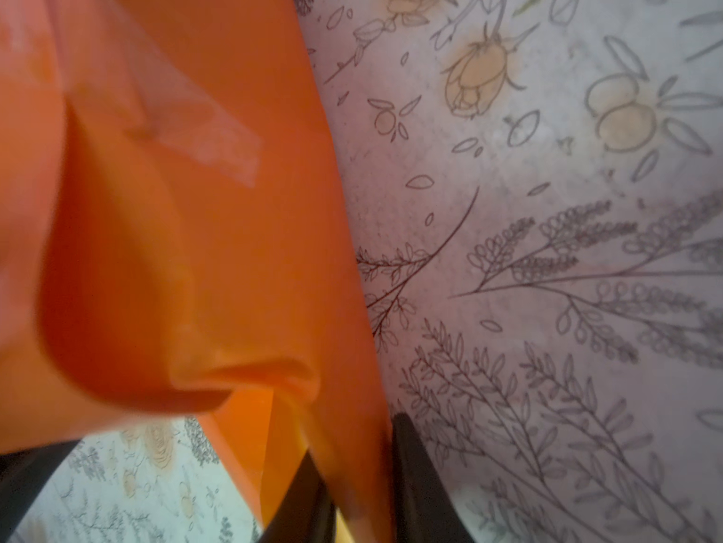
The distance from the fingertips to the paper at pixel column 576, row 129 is 0.097 m.
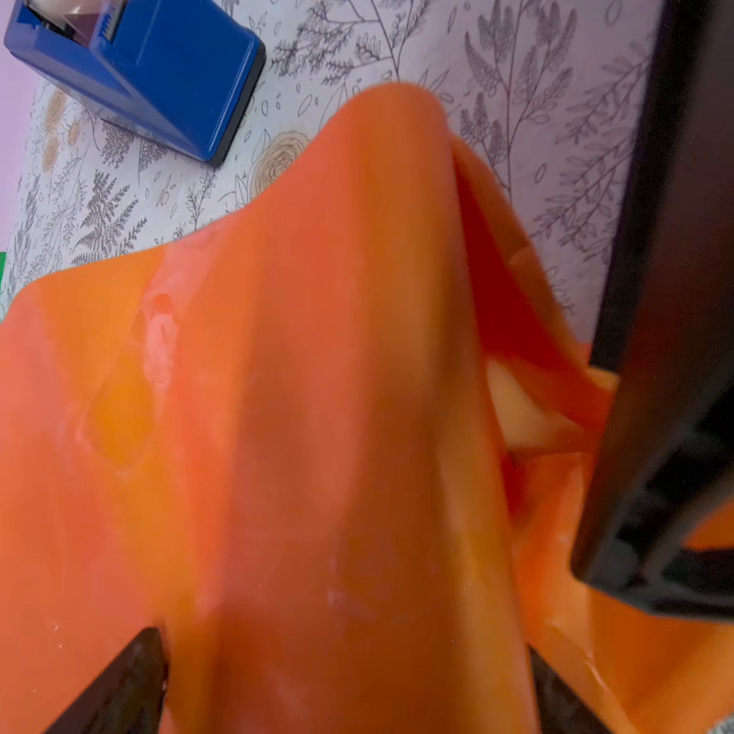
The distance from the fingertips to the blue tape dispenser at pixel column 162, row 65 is 0.223 m.
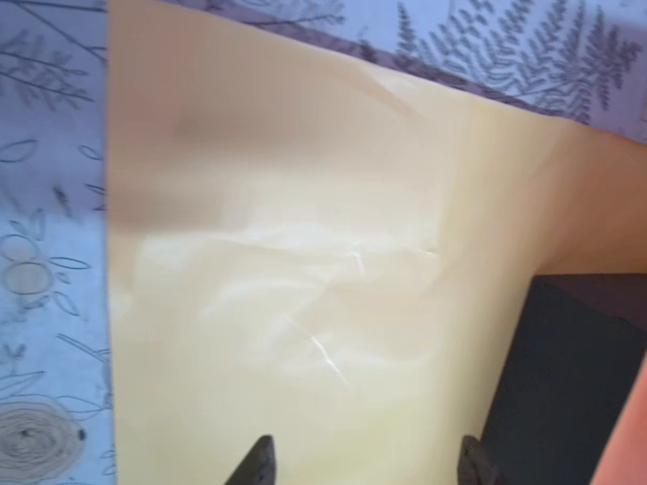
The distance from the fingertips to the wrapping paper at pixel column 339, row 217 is 0.085 m.
